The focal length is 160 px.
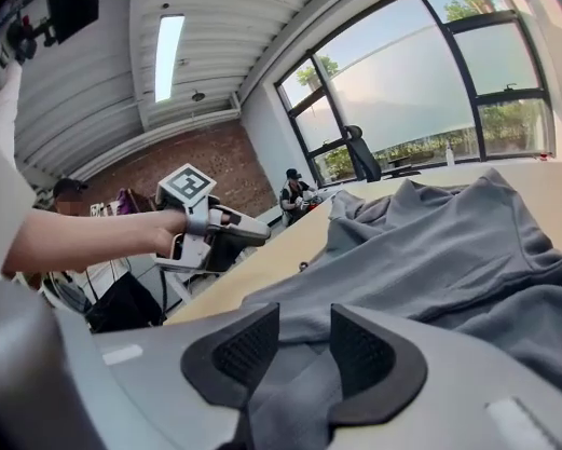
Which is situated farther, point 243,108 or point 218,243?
point 243,108

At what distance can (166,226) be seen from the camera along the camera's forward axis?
207mm

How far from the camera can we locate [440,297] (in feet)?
0.35

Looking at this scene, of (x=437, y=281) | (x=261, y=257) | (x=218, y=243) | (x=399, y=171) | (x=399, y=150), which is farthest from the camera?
(x=399, y=150)

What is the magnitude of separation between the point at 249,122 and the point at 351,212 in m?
3.49

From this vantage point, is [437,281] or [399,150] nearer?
[437,281]

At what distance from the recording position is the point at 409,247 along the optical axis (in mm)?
177

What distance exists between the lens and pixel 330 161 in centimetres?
256.5

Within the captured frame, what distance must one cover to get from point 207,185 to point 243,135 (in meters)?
3.63

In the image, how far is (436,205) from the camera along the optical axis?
0.796ft

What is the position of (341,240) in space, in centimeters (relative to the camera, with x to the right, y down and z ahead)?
(11.6, 2.9, 29.7)

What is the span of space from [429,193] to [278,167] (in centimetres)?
309.5

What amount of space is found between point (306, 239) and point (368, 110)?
2.21 m

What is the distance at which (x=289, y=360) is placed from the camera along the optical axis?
14.6cm

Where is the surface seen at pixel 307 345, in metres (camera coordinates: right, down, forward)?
(0.026, 0.135, 0.155)

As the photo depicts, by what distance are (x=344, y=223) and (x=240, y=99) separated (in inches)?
140.87

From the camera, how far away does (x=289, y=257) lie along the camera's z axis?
387 mm

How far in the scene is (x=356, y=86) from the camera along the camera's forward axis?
1581 millimetres

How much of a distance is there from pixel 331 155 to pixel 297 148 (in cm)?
63.3

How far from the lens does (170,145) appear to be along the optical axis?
2573 millimetres

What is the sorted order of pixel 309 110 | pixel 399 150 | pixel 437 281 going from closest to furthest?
pixel 437 281, pixel 399 150, pixel 309 110

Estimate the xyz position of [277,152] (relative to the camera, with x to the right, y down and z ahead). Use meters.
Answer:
(-0.085, -1.356, 2.930)
